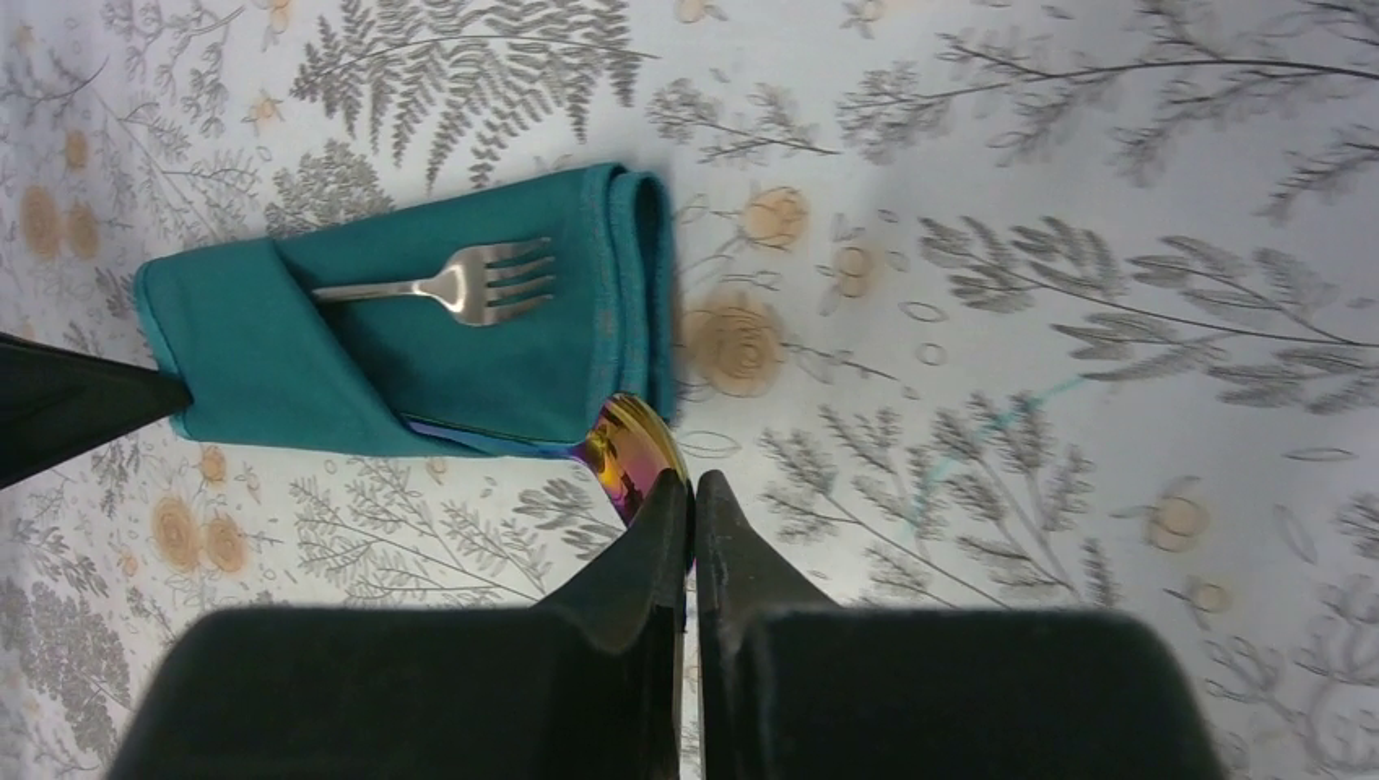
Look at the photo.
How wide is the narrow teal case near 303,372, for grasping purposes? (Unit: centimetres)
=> Approximately 8.6 cm.
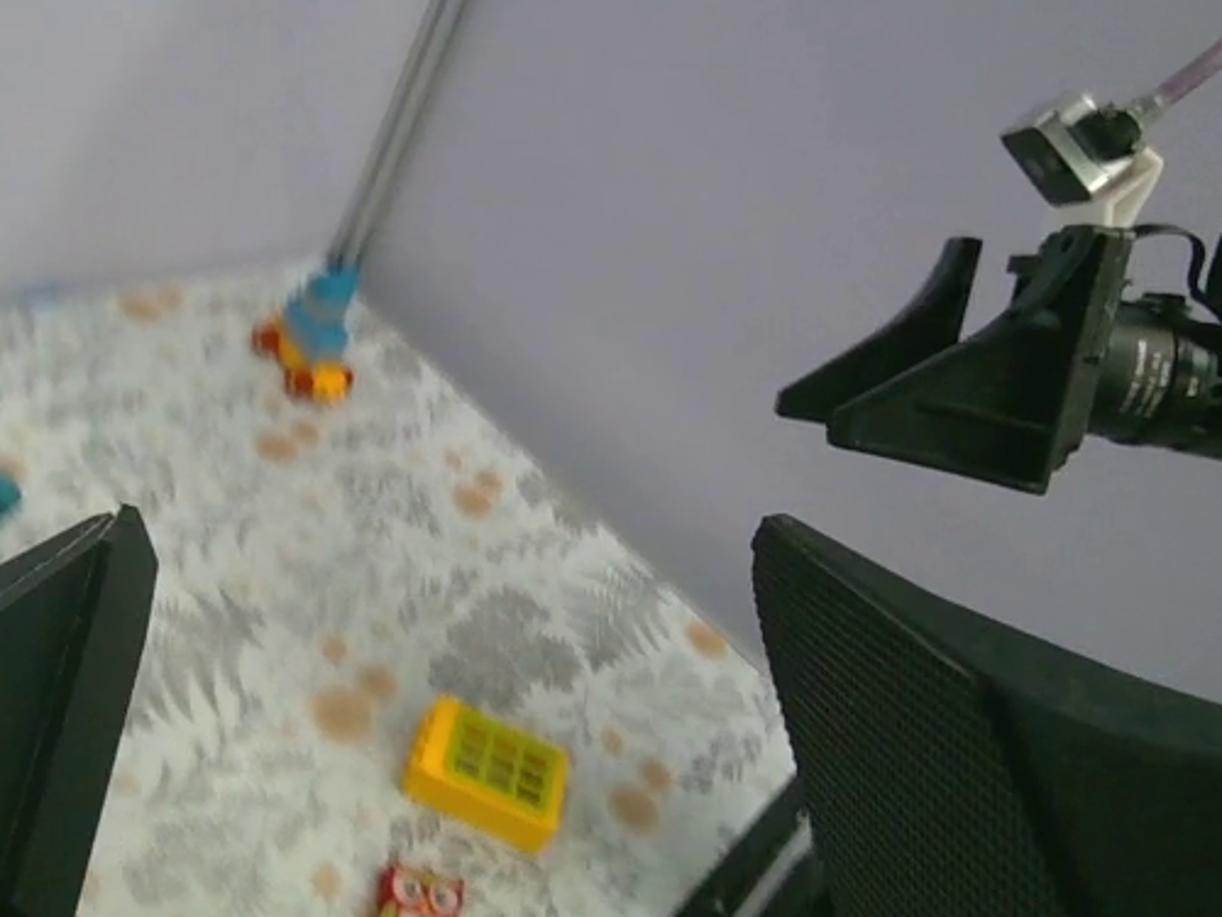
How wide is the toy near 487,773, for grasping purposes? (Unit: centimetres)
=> Approximately 6.8 cm.
